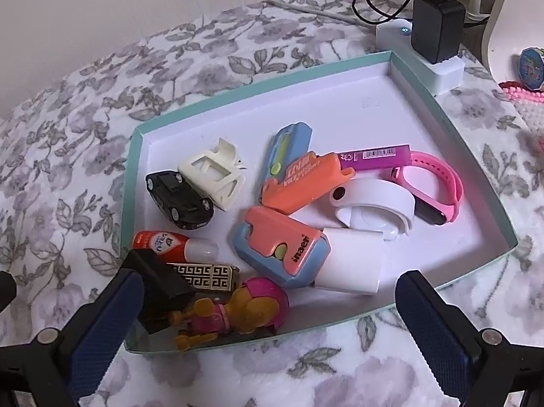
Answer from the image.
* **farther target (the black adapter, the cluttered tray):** cluttered tray
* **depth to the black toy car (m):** 0.246
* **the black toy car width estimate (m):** 0.032
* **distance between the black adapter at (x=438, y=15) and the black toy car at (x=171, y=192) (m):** 0.290
